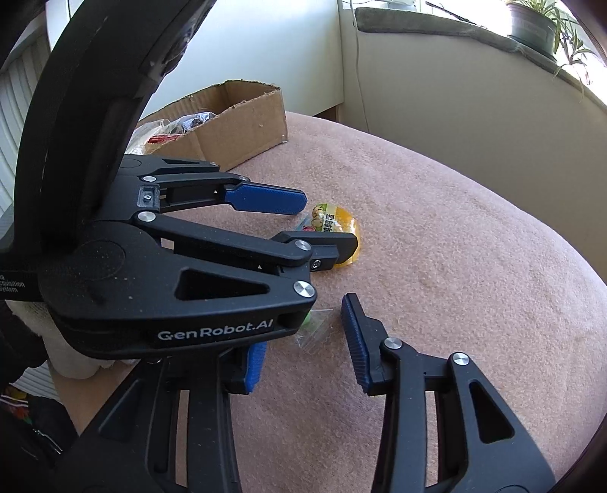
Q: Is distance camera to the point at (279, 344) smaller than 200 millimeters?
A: Yes.
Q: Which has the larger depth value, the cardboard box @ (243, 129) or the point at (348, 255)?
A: cardboard box @ (243, 129)
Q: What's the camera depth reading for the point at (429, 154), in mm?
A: 539
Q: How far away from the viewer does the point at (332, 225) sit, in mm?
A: 139
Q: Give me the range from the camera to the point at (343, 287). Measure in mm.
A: 134
